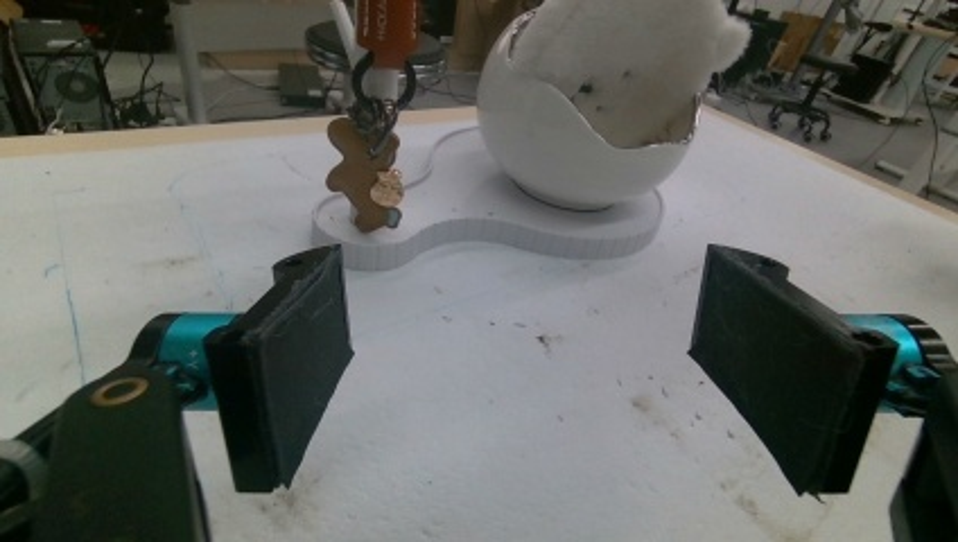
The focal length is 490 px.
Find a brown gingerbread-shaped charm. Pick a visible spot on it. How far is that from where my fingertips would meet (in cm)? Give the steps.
Where the fingertips would meet: at (521, 303), depth ≈ 11.4 cm
Brown gingerbread-shaped charm: at (364, 177), depth ≈ 24.2 cm
Forward = object depth - fingertip depth = 24.2 - 11.4 = 12.8 cm
Right of the fingertips ≈ -6.6 cm
Down from the fingertips ≈ -5.4 cm
Distance = √(forward² + right² + down²) = √(12.8² + (-6.6)² + (-5.4)²) = 15.4 cm
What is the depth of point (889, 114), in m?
3.359
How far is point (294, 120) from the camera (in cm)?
38.5
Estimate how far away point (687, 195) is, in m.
0.407
